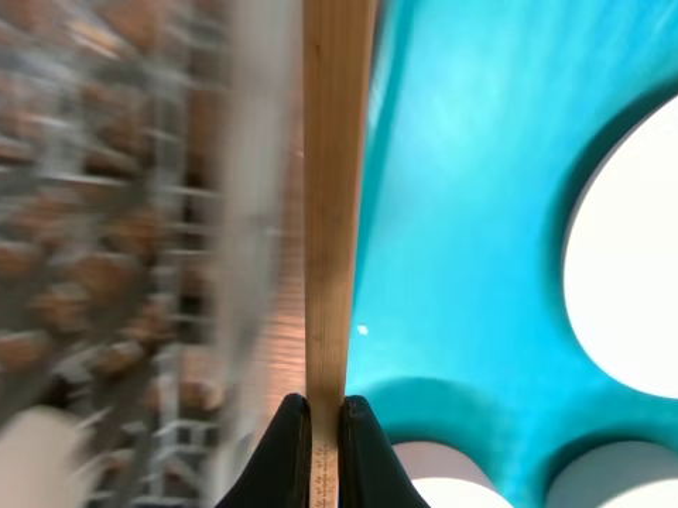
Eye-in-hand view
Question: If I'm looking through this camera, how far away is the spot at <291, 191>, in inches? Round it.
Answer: 10

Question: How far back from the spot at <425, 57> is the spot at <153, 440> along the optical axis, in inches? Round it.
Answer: 2

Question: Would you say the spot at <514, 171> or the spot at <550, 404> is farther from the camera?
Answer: spot at <550, 404>

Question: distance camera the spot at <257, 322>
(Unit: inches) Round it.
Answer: 10

